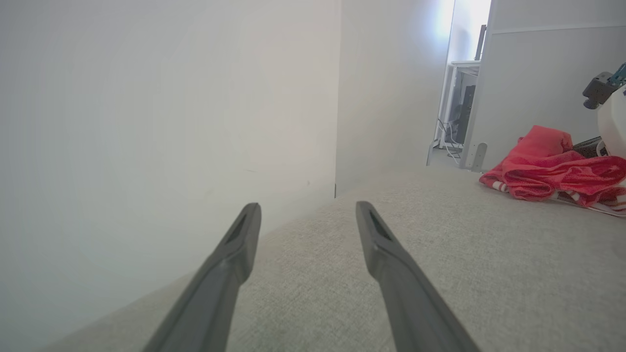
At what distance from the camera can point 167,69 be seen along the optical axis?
0.270 meters

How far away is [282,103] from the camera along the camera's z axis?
405mm

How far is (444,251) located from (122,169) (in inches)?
13.39

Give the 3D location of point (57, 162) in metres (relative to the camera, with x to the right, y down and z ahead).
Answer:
(-0.246, -0.006, 0.220)

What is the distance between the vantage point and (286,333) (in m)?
0.143

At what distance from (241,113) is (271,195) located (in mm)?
153

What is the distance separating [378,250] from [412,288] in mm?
16

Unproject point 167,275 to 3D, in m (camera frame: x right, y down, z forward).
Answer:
(-0.196, 0.144, 0.317)

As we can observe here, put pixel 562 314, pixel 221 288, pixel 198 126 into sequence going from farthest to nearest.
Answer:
pixel 198 126
pixel 562 314
pixel 221 288

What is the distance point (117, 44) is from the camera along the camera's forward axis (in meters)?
0.230

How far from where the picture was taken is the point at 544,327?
132 mm

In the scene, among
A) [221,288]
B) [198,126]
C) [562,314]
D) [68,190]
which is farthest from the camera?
[198,126]

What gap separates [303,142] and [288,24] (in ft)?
0.656

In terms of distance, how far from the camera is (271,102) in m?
0.388

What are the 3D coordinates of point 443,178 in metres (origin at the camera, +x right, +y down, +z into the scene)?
(0.228, 0.017, 0.412)

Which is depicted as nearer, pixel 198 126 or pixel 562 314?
pixel 562 314

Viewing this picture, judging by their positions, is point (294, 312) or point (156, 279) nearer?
point (294, 312)

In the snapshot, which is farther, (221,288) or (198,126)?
(198,126)

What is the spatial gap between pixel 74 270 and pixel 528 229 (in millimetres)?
478

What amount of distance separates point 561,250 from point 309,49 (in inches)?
16.77

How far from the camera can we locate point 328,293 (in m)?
0.172

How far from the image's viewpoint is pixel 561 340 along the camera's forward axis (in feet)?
0.406

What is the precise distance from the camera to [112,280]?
0.272 meters
